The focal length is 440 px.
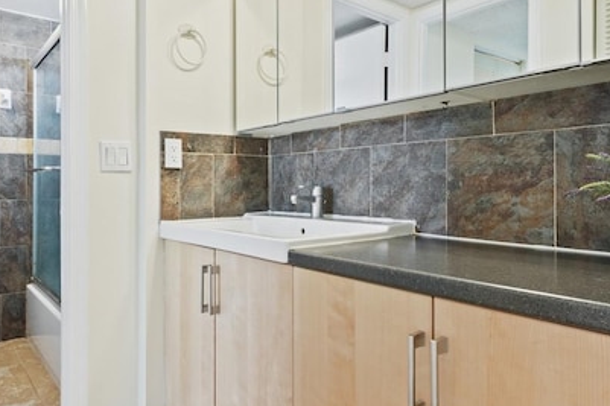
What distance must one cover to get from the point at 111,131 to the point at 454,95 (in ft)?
4.12

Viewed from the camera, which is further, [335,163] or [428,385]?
[335,163]

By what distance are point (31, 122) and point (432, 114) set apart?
8.53ft

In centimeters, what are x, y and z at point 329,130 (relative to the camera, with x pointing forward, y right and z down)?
(189, 10, -32)

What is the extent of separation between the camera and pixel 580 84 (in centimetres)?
119

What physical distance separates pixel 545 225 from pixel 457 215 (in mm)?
260

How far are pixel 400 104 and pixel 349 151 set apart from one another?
1.26 ft

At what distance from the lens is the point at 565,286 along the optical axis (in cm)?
77

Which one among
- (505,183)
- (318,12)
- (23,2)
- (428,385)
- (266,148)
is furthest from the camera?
(23,2)

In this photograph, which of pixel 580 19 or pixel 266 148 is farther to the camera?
pixel 266 148

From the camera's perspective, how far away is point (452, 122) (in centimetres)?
147

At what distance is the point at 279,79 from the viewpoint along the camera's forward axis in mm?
1968

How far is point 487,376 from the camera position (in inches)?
31.2

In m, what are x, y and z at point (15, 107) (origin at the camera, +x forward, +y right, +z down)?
(2.77, -1.89, -0.63)

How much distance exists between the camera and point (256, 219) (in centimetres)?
199

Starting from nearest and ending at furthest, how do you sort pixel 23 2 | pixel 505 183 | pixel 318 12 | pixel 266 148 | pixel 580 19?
pixel 580 19, pixel 505 183, pixel 318 12, pixel 266 148, pixel 23 2

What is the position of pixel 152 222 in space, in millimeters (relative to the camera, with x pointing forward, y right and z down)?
(1760, -617, 78)

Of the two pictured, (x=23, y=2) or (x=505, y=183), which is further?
(x=23, y=2)

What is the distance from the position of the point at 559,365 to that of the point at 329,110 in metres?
1.23

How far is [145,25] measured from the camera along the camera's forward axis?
5.60 feet

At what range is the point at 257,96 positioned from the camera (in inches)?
78.5

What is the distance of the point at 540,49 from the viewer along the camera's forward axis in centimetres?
113

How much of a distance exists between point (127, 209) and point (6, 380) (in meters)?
1.32
